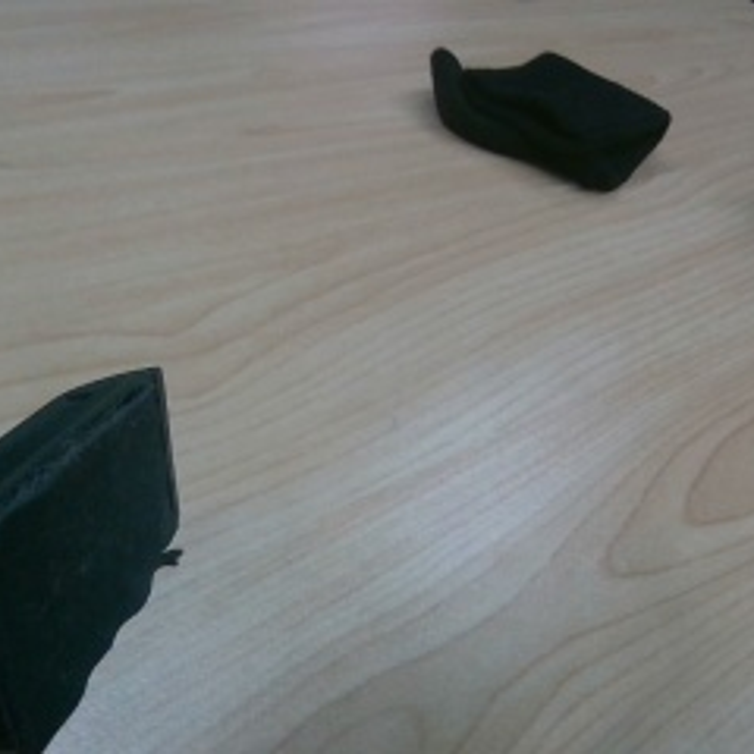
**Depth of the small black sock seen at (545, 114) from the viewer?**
Around 11.0 in.

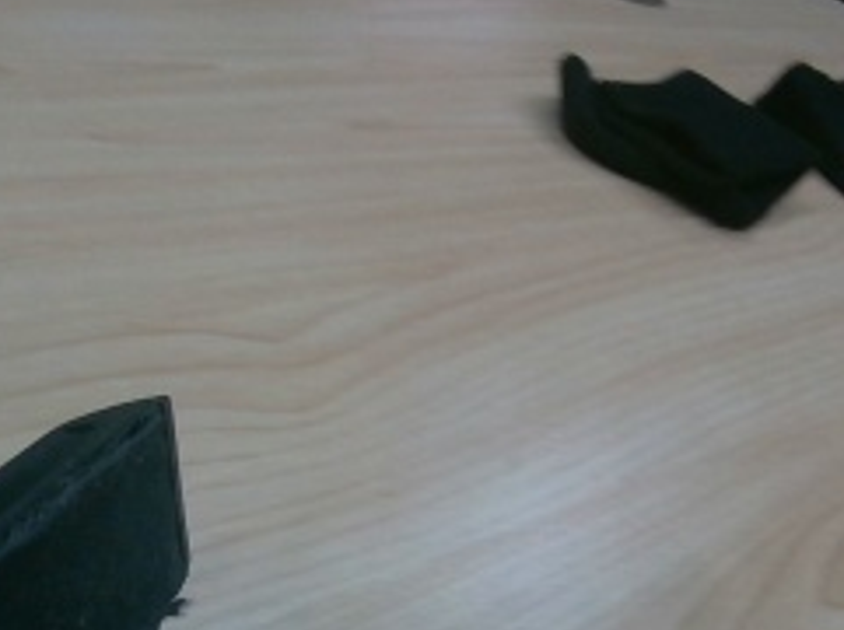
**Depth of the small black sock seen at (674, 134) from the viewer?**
Around 11.2 in.

